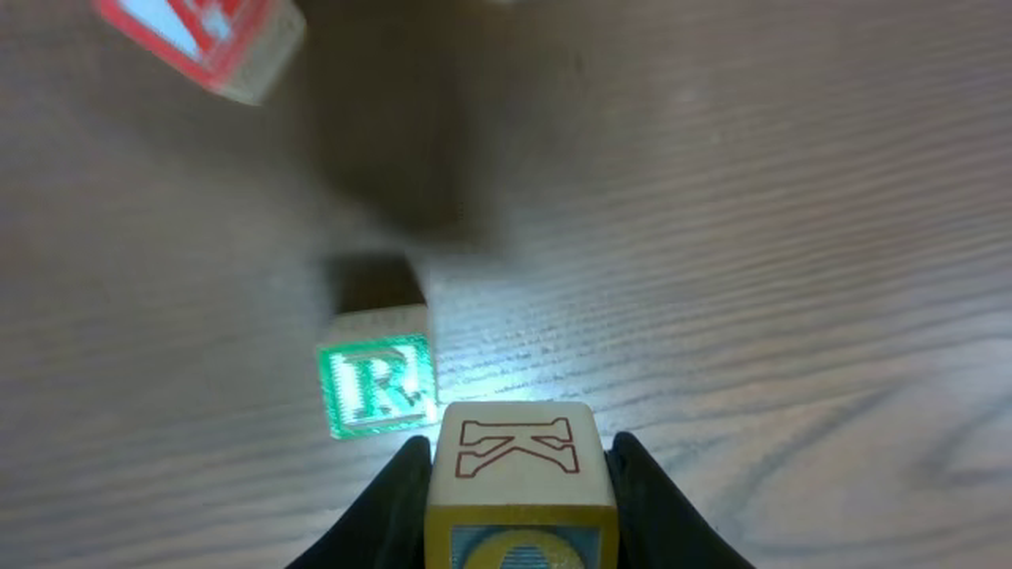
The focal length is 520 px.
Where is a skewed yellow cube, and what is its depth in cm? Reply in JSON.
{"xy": [522, 512], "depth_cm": 7.2}
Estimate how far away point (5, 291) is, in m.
0.149
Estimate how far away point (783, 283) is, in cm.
18.9
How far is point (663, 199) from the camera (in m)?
0.174
